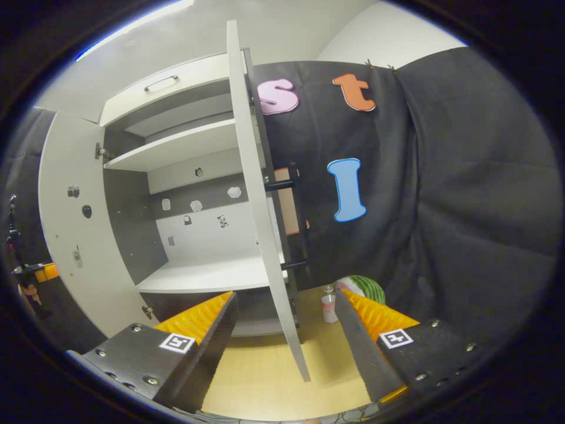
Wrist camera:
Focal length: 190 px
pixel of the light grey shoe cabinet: (182, 144)
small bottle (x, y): (328, 306)
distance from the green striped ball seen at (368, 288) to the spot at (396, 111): 80 cm
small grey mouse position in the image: not found
